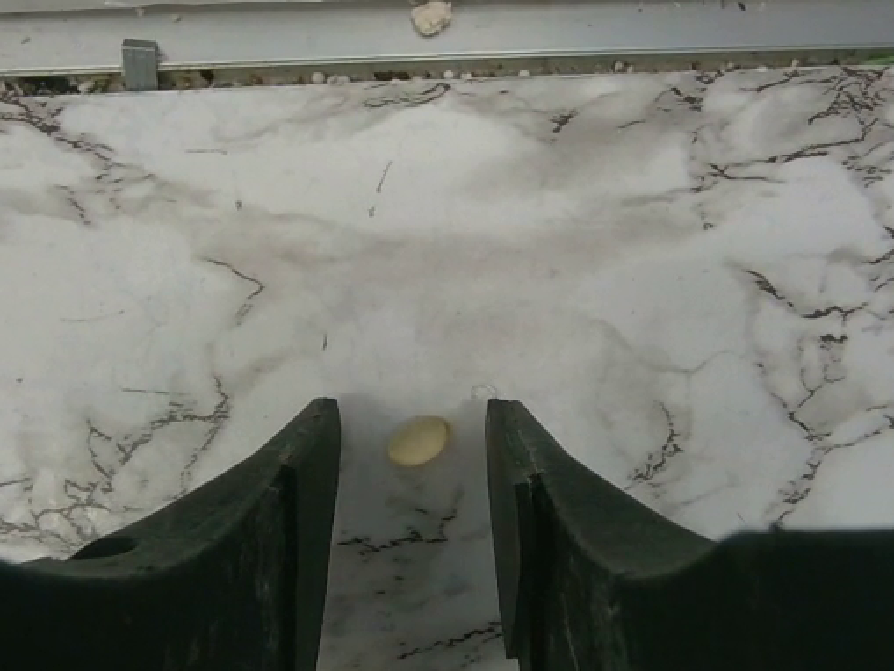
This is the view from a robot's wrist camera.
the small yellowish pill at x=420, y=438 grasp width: 0.5 inches
